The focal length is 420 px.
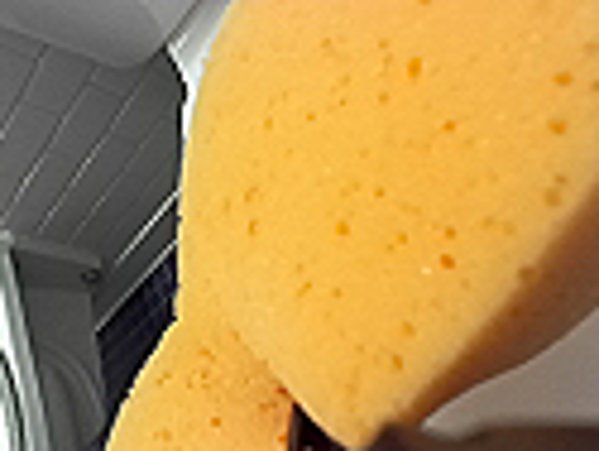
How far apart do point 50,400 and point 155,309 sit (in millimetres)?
417

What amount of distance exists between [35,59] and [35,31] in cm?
19.8

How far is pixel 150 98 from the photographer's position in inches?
30.73

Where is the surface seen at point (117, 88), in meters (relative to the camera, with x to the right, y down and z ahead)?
(-0.329, -0.247, 0.730)

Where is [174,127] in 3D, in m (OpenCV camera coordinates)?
(-0.261, -0.206, 0.858)

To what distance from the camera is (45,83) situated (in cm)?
65.3

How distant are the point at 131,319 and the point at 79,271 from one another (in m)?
0.25

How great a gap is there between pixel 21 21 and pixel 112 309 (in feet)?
3.17

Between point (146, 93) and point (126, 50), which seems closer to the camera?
point (126, 50)

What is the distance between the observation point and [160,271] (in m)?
1.14

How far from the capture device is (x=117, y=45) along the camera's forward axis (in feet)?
1.64

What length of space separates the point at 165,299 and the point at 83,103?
57.4 cm

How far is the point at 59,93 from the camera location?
2.229 ft

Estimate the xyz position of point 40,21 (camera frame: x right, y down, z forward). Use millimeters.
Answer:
(-292, -231, 449)

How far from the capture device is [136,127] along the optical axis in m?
0.81

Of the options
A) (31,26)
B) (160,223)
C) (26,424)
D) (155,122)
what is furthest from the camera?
(160,223)

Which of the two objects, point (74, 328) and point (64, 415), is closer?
point (64, 415)

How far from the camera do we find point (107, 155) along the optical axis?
0.83m

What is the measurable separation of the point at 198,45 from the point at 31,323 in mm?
770

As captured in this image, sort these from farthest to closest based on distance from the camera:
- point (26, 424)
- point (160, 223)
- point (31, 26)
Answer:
1. point (160, 223)
2. point (26, 424)
3. point (31, 26)

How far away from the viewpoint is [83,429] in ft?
2.67

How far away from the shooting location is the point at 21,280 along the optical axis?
90.9cm
